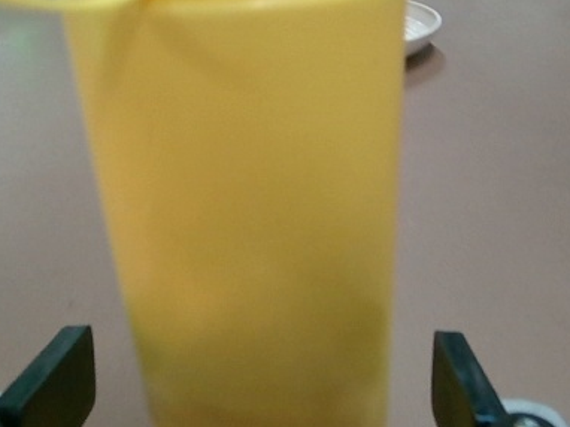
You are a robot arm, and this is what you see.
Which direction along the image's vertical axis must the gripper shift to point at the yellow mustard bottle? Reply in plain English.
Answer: In the picture, up.
